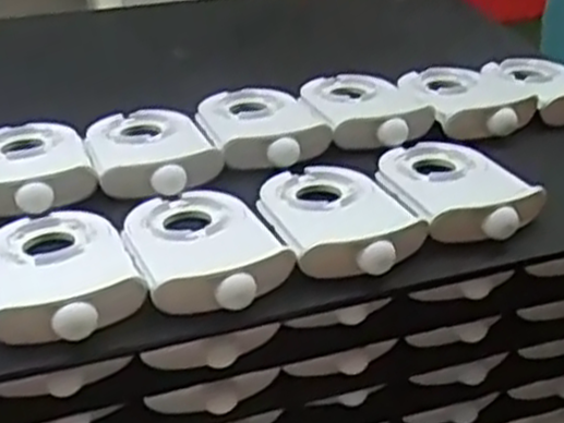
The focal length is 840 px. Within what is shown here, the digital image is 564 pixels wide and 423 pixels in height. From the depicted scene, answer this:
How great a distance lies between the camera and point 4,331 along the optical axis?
1.013 feet

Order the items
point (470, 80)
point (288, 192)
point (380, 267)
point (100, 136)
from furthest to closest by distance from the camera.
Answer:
point (470, 80) → point (100, 136) → point (288, 192) → point (380, 267)

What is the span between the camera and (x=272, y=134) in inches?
16.22

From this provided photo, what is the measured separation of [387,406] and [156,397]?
11.8cm

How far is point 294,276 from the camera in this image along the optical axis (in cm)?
34.6

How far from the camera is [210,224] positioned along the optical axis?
1.209ft

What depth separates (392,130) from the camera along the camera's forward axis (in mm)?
432

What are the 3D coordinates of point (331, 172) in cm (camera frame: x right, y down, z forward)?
(2.4, -1.9, 40.9)

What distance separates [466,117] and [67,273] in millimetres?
226

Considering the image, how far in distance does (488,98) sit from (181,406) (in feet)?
0.78

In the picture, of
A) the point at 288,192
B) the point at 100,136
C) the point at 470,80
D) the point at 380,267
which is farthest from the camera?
the point at 470,80

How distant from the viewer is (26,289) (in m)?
0.33

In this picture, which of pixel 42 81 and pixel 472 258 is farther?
pixel 42 81

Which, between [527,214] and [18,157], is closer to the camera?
[527,214]

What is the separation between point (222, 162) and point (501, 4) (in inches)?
30.42

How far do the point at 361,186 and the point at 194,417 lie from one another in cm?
12.9

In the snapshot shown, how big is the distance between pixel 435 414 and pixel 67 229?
7.91 inches

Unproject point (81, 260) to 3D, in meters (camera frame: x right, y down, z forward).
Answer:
(-0.081, 0.020, 0.345)

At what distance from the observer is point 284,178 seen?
40.5cm

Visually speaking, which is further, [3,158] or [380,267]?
[3,158]

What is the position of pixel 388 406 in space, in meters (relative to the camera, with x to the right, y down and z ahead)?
(0.052, 0.095, 0.407)

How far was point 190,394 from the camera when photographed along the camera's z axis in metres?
0.35

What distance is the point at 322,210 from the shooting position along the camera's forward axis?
14.75 inches
